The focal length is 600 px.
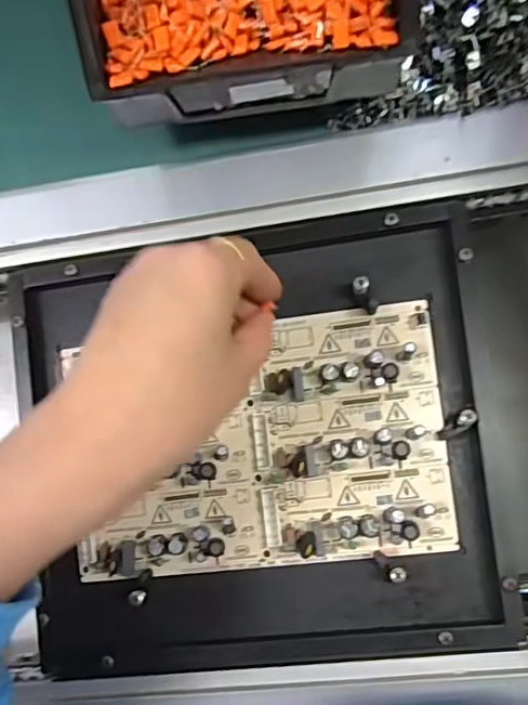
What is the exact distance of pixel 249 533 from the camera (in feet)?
1.08

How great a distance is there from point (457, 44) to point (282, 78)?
4.28 inches

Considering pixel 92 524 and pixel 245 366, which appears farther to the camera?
pixel 245 366

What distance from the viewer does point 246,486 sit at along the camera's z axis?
334mm

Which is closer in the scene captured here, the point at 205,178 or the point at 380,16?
the point at 380,16

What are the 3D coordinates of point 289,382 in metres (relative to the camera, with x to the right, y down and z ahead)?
(0.014, 0.018, 0.333)

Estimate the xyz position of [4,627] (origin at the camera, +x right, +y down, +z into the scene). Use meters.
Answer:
(-0.098, 0.104, 0.212)

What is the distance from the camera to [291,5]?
1.028ft

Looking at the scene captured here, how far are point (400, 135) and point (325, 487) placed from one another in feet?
0.66

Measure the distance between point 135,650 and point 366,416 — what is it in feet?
0.60

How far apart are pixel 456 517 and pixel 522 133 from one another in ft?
0.68

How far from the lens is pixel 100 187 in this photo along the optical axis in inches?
14.33

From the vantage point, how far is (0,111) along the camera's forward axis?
0.39 meters

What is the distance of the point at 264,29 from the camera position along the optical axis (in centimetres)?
32.0

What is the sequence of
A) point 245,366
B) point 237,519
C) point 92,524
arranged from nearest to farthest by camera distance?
point 92,524 < point 245,366 < point 237,519

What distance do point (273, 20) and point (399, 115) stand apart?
88 mm

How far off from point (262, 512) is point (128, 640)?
103 millimetres

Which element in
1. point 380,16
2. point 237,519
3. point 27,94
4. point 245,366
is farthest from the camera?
point 27,94

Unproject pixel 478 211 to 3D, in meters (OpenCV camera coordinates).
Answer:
(0.120, -0.077, 0.359)

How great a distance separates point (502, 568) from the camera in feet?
1.01

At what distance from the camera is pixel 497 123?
0.35m

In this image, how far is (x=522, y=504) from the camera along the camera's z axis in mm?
427

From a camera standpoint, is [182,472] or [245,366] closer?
[245,366]
